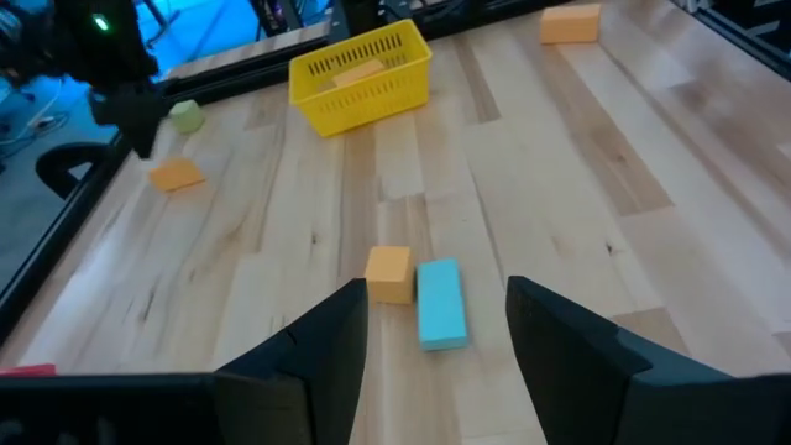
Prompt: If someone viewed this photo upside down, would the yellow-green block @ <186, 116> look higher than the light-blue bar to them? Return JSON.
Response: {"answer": "no"}

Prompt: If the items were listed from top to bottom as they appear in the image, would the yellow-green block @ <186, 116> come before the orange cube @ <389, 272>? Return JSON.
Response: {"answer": "yes"}

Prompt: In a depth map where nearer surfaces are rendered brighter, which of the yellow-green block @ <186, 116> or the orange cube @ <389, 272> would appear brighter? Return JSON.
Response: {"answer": "the orange cube"}

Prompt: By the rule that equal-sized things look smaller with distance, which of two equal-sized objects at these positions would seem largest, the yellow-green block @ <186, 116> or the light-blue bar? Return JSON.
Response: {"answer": "the light-blue bar"}

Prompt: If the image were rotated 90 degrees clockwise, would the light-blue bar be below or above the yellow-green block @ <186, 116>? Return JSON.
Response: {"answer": "below"}

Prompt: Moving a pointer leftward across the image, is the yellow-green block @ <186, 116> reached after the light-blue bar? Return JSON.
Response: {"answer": "yes"}

